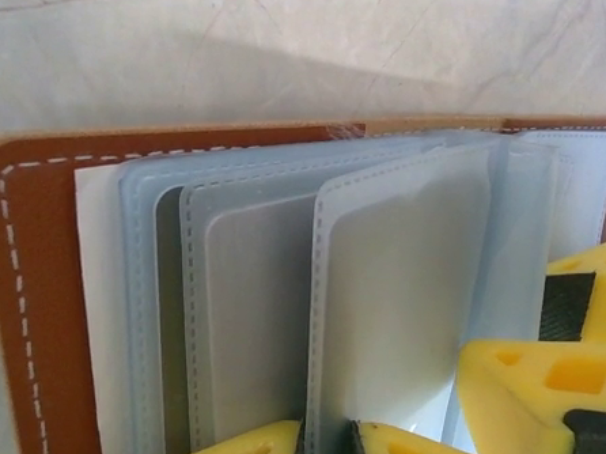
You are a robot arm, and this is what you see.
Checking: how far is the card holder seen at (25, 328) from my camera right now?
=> Around 7.6 centimeters
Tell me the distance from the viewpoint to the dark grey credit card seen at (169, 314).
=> Around 7.6 centimeters
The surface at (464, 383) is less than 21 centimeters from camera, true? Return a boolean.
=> True
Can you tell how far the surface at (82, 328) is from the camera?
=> Around 7.8 centimeters
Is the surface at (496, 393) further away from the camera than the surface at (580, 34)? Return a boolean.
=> False
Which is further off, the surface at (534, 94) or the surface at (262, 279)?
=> The surface at (534, 94)
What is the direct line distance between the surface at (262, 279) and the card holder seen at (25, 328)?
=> Around 3.4 centimeters
